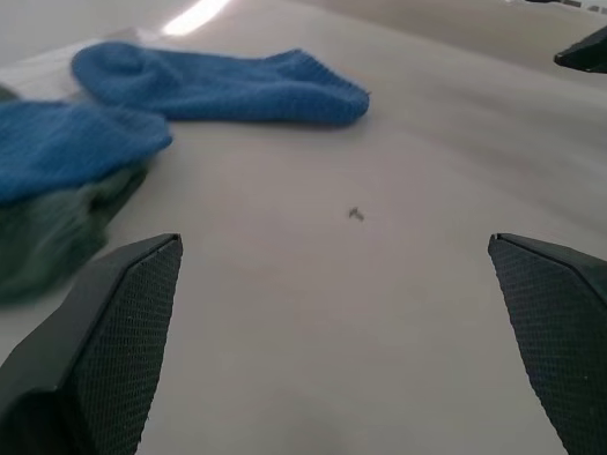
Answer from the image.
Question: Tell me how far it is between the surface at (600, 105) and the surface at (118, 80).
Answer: 34.2 cm

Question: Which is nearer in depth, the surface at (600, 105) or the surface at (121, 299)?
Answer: the surface at (121, 299)

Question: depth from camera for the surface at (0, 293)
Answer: 15.0 cm

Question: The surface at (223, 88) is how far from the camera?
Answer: 26.2 cm

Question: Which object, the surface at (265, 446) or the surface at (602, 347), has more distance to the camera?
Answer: the surface at (265, 446)

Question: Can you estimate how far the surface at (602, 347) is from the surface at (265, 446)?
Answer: 9.4 cm

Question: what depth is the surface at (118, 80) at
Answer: 25.6 cm

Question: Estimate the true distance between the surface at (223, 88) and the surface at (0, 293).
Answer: 16.1 cm

